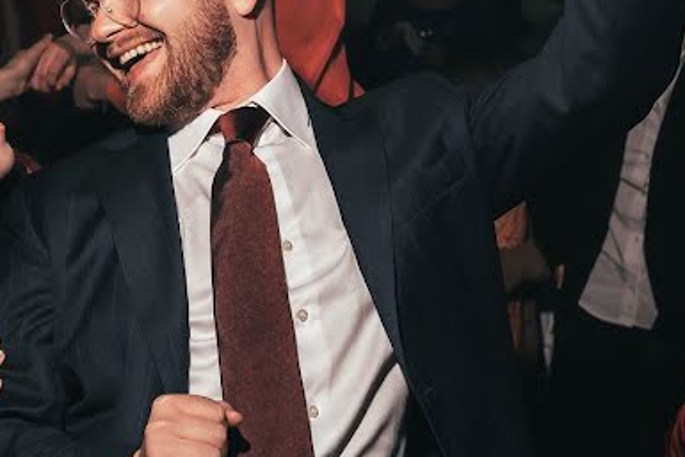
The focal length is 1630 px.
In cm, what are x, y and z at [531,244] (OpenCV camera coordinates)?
(42, 4, 375)

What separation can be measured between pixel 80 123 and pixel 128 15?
1.60 m

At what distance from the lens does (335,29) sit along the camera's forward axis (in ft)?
10.6

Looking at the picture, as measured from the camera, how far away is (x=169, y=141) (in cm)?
203

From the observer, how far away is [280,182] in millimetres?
1965

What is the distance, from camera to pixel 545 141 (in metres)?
1.90

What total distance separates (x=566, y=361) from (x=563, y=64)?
1811mm

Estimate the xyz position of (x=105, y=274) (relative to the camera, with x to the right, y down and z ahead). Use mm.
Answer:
(-282, 56, 1934)

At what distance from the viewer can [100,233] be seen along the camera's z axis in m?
1.95

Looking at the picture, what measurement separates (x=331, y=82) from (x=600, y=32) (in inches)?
60.6

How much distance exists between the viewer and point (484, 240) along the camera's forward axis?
6.40ft

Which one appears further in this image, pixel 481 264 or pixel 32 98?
pixel 32 98

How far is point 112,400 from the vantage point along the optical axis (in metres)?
1.90

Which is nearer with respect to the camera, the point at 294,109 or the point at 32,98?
the point at 294,109

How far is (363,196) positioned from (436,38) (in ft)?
7.58

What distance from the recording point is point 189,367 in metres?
1.90

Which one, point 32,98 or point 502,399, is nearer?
point 502,399

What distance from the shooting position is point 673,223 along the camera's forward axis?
3.34 m

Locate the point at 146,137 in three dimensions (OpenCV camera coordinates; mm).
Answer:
(-248, -115, 2056)

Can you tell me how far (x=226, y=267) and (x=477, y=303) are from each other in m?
0.30

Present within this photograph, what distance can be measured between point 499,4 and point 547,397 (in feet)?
5.08
